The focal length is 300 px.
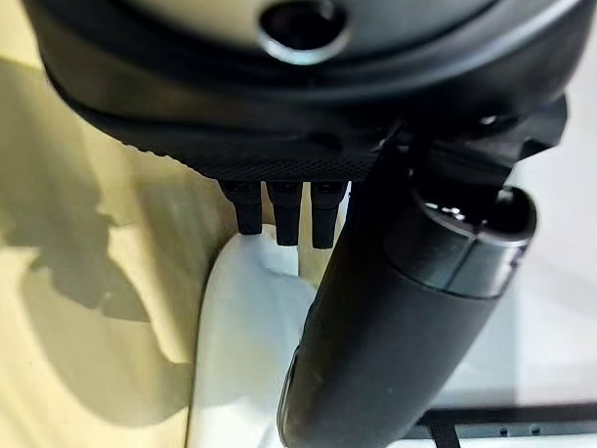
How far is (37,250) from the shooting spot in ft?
0.313

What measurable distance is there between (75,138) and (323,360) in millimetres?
117

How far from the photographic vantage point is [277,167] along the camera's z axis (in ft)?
0.281

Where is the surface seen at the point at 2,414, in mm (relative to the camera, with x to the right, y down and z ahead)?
(-80, 52, 80)

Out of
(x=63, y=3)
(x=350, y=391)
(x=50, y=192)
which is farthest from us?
(x=50, y=192)

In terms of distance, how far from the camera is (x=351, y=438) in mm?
81

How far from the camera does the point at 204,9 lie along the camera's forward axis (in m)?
0.042

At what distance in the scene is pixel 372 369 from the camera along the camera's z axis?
2.56 inches

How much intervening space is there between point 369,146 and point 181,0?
0.039m

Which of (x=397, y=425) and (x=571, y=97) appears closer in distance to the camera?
(x=397, y=425)

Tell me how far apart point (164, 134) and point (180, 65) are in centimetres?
1.6

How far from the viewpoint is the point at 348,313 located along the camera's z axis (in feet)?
0.208

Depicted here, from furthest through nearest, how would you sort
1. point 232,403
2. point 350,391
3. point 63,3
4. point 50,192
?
point 232,403, point 50,192, point 350,391, point 63,3

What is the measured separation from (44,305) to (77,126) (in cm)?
6.5

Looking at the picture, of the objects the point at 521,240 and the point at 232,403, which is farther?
the point at 232,403

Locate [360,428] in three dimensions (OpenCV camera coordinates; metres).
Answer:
(0.017, 0.055, 0.077)

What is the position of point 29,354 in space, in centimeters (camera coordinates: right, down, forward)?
(-8.0, 3.9, 8.9)

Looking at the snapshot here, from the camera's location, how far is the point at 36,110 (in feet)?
0.332

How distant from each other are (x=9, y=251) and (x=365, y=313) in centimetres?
10.1

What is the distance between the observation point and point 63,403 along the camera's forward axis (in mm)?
97

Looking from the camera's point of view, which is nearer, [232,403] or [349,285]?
[349,285]

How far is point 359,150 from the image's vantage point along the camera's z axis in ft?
0.213
